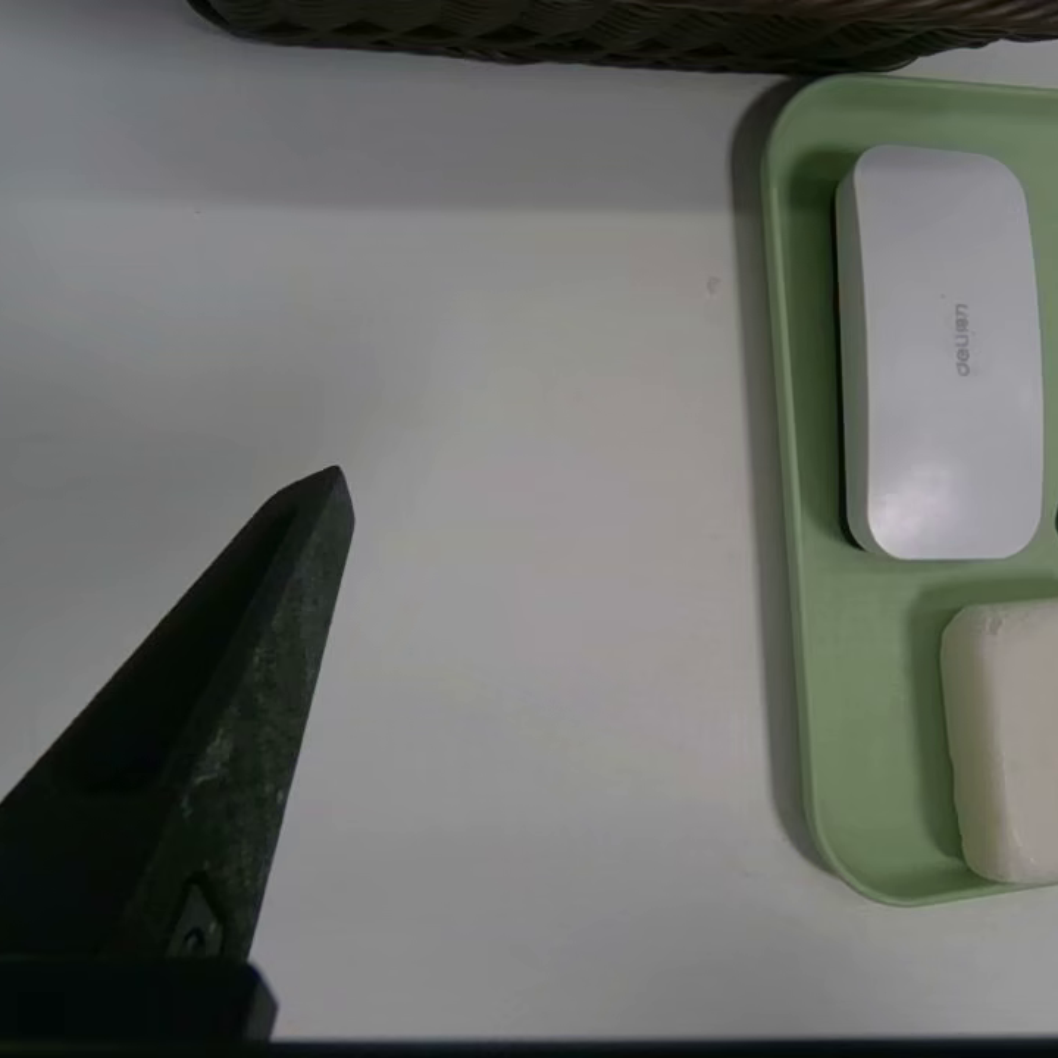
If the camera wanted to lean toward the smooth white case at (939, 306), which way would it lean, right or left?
right

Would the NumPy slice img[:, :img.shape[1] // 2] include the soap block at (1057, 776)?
no

